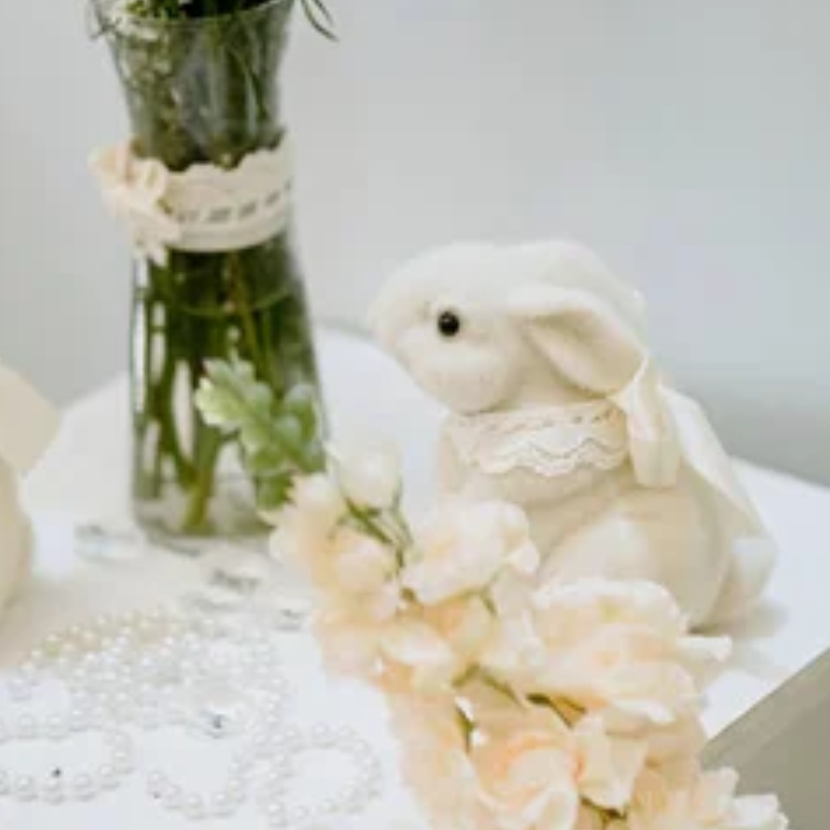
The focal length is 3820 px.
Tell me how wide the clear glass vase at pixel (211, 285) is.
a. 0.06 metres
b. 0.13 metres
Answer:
a.
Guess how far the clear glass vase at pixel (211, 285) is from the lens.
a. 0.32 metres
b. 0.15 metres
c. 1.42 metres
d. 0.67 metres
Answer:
c.
